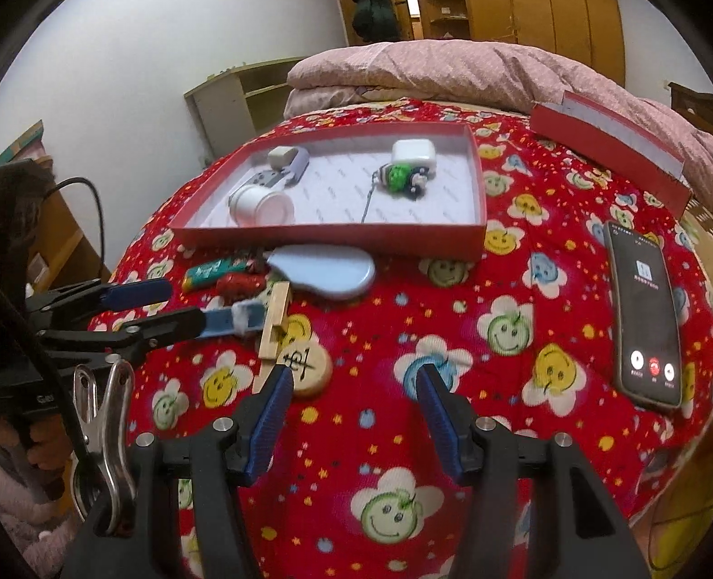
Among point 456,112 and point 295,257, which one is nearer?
point 295,257

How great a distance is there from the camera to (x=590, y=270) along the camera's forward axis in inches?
5.82

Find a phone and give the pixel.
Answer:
[645,311]

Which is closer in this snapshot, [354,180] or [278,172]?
[354,180]

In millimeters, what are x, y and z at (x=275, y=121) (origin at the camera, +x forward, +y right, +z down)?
(1635, -558, -1176)

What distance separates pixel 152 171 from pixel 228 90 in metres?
0.561

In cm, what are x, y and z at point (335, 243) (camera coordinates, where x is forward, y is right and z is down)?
(18.8, -1.4, -3.1)

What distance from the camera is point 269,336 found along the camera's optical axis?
0.156 metres

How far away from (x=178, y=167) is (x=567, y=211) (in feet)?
5.400

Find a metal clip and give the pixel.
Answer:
(104, 428)

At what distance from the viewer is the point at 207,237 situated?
0.219 meters

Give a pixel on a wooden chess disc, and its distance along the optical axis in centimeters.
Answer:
(304,367), 14.1 centimeters

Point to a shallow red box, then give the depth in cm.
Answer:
[328,232], 18.0 cm

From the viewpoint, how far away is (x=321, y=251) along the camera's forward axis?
18.8 centimetres

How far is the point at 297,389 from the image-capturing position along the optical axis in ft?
0.441

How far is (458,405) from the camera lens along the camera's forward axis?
0.279ft

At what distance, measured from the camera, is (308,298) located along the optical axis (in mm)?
181

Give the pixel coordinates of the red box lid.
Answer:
(613, 139)

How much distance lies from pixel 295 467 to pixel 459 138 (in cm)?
31.8

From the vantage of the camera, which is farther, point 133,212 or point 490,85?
point 133,212

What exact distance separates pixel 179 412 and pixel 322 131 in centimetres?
31.6

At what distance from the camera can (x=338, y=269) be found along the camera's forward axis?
176 millimetres
